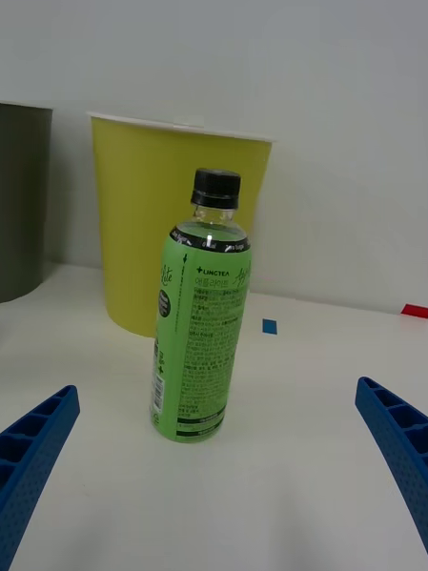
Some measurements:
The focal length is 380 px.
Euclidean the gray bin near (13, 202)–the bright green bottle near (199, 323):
11.9 inches
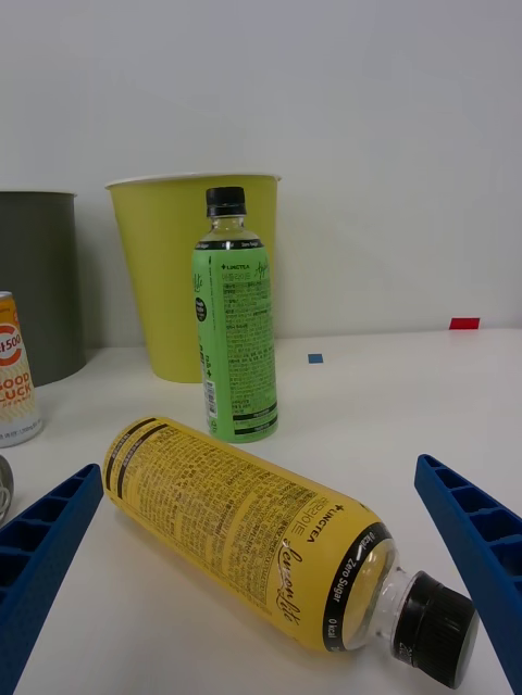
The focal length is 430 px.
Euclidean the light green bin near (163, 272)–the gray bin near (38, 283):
6.4 inches
